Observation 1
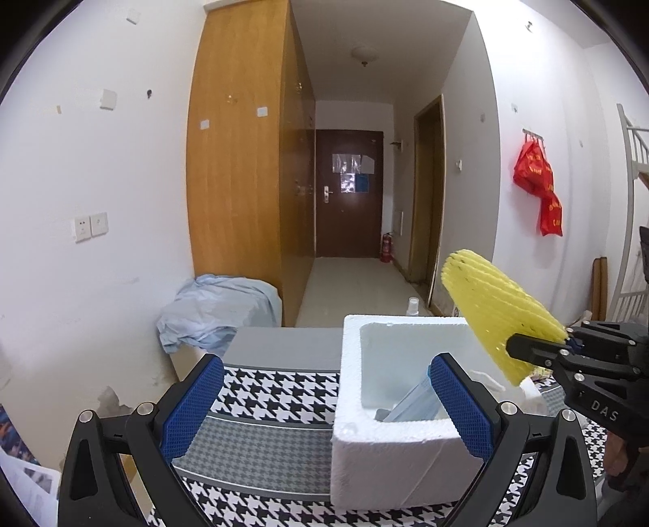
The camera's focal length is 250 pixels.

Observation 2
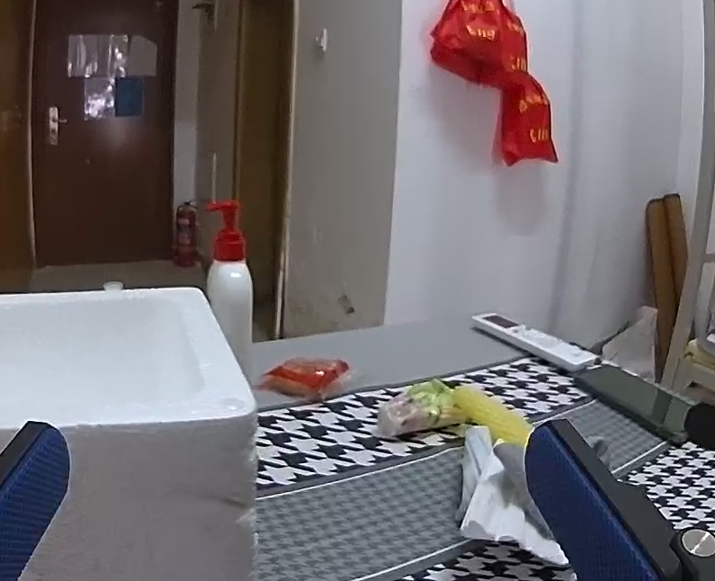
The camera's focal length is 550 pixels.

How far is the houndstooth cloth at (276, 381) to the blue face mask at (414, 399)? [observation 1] Around 0.27m, point to point.
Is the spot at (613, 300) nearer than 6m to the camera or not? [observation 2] Yes.
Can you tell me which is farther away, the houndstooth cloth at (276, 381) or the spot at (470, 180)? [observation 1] The spot at (470, 180) is further away.
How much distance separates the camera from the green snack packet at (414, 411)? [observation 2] About 0.49m.
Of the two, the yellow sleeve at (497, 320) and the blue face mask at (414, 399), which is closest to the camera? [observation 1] Should be the yellow sleeve.
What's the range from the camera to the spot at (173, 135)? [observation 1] Roughly 1.03m from the viewpoint.
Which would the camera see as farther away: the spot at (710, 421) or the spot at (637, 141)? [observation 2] The farther one is the spot at (637, 141).
